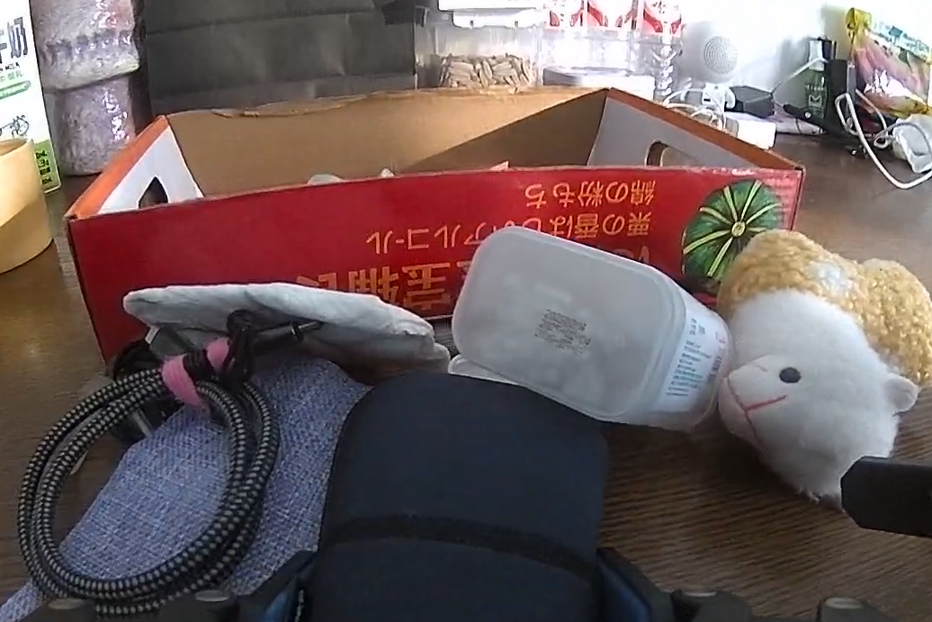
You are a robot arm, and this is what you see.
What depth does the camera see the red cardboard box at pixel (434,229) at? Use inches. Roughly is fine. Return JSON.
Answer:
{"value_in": 10}
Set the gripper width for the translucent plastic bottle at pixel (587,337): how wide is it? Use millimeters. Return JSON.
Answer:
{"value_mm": 41}
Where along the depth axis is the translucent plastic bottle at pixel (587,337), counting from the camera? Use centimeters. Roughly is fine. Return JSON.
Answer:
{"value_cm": 17}
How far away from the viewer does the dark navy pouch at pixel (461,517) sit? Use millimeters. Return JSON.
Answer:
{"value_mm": 135}
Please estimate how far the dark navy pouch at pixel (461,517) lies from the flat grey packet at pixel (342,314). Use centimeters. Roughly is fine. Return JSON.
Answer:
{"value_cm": 8}
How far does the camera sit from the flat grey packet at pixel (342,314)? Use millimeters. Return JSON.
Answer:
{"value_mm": 191}
